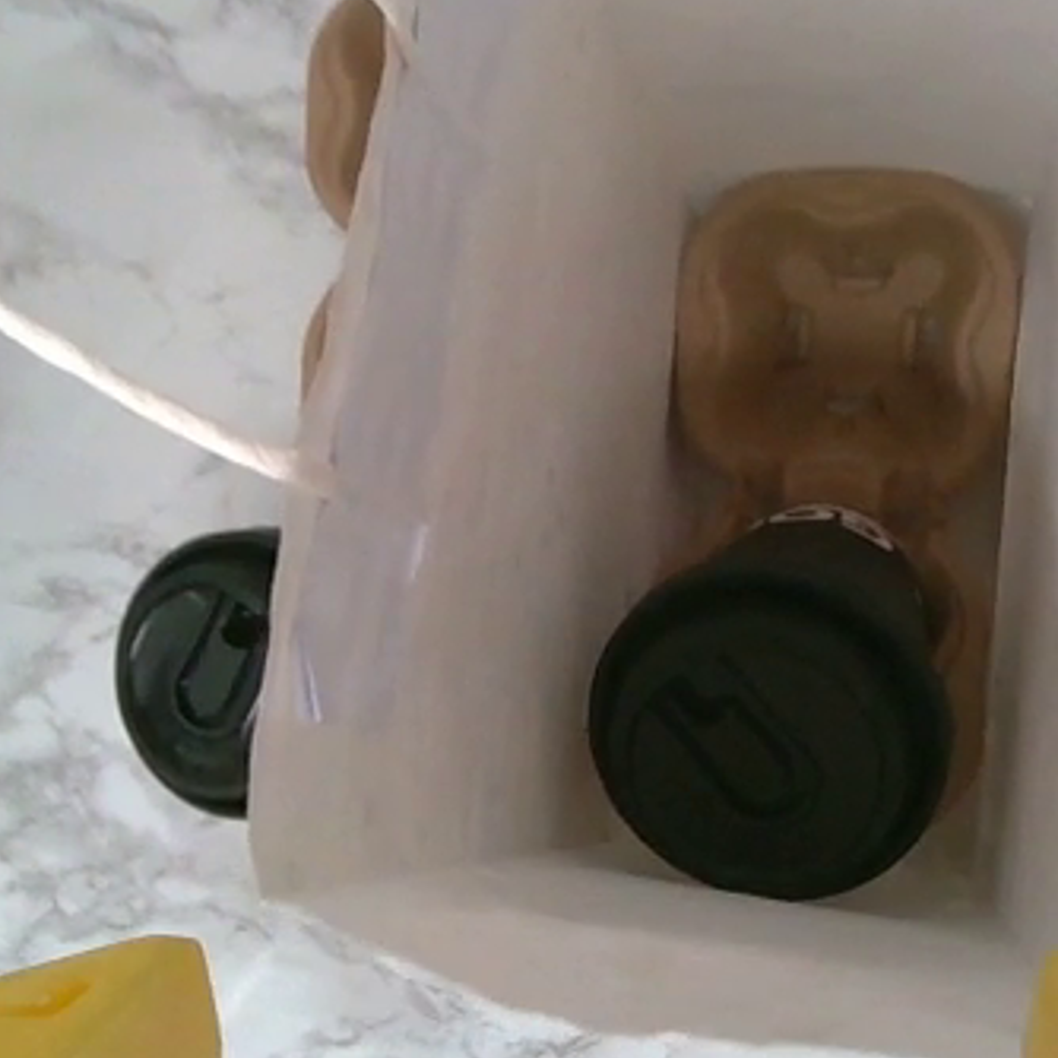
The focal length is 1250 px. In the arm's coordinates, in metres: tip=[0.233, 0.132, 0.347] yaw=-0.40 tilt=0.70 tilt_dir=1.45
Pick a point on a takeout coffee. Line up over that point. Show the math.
Takeout coffee: at (774, 701)
Where the gripper would land: (833, 887)
Offset right in the picture ≈ -0.011 m
Offset up in the picture ≈ 0.043 m
Picture right, in the arm's axes = (cos(yaw), sin(yaw)) = (cos(-0.40), sin(-0.40)) = (0.921, -0.389)
Picture up, in the arm's axes = (-sin(yaw), cos(yaw)) = (0.389, 0.921)
Move = offset right · picture right + offset up · picture up = -0.011 · (0.921, -0.389) + 0.043 · (0.389, 0.921) = (0.007, 0.044) m
New position = tip + move = (0.233, 0.132) + (0.007, 0.044) = (0.240, 0.176) m
Distance to move = √(0.007² + 0.044²) = 0.045 m
Lined up already (within 0.02 m)? 0.045 ≥ 0.02, so no
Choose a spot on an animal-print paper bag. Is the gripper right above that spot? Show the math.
Animal-print paper bag: at (552, 166)
Where the gripper would land: (833, 887)
Offset right in the picture ≈ -0.050 m
Offset up in the picture ≈ 0.158 m
Picture right, in the arm's axes = (cos(yaw), sin(yaw)) = (cos(-0.40), sin(-0.40)) = (0.921, -0.389)
Picture up, in the arm's axes = (-sin(yaw), cos(yaw)) = (0.389, 0.921)
Move = offset right · picture right + offset up · picture up = -0.050 · (0.921, -0.389) + 0.158 · (0.389, 0.921) = (0.015, 0.165) m
New position = tip + move = (0.233, 0.132) + (0.015, 0.165) = (0.248, 0.297) m
Distance to move = √(0.015² + 0.165²) = 0.166 m
Lined up (within 0.02 m)? 0.166 ≥ 0.02, so no
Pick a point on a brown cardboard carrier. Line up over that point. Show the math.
Brown cardboard carrier: at (844, 327)
Where the gripper would land: (833, 887)
Offset right in the picture ≈ 0.004 m
Offset up in the picture ≈ 0.180 m
Picture right, in the arm's axes = (cos(yaw), sin(yaw)) = (cos(-0.40), sin(-0.40)) = (0.921, -0.389)
Picture up, in the arm's axes = (-sin(yaw), cos(yaw)) = (0.389, 0.921)
Move = offset right · picture right + offset up · picture up = 0.004 · (0.921, -0.389) + 0.180 · (0.389, 0.921) = (0.074, 0.164) m
New position = tip + move = (0.233, 0.132) + (0.074, 0.164) = (0.307, 0.296) m
Distance to move = √(0.074² + 0.164²) = 0.180 m
Lined up already (within 0.02 m)? 0.180 ≥ 0.02, so no
